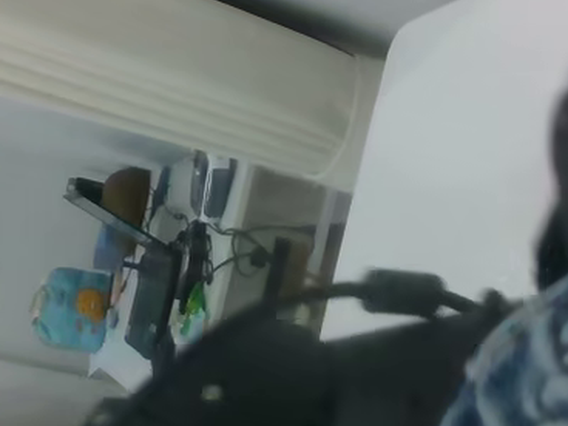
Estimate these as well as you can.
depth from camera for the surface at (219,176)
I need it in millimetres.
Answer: around 1768 millimetres
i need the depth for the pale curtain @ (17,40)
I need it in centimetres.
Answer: around 87.2 centimetres
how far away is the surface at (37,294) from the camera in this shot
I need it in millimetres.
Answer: around 2707 millimetres
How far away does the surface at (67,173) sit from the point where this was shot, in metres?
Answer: around 2.763 metres
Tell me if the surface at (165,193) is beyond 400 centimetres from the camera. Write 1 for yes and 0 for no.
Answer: 0
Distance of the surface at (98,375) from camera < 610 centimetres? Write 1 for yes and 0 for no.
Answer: 1
